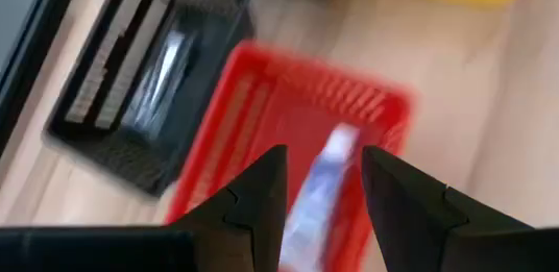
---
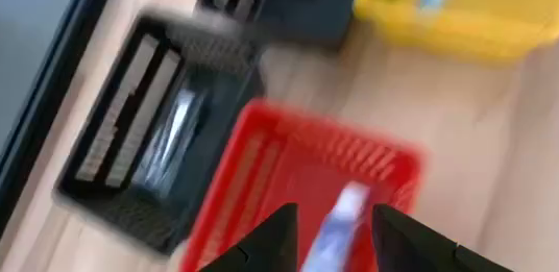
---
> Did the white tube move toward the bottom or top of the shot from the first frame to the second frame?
Bottom
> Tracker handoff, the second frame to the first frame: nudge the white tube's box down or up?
Up
